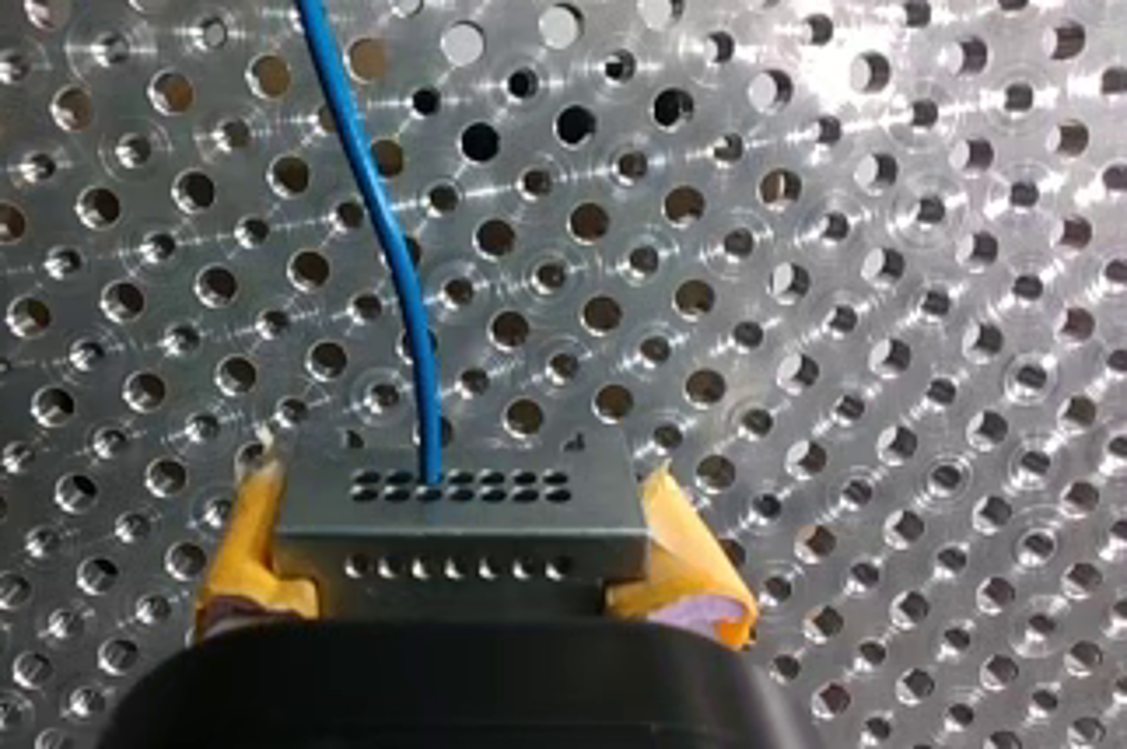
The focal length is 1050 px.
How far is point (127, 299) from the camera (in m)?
0.229
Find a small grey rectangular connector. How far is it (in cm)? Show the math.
Position in the image: (505, 544)
Opposite edges: (277, 535), (645, 526)
Size in the image = √((645 - 277)² + (535 - 526)²) = 368 px
True size ≈ 4.3 cm
Distance from the camera = focal length · true size / size in the image = 1050 · 4.3 / 368 = 12.3 cm
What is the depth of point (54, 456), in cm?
23.2
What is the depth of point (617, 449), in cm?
13.8
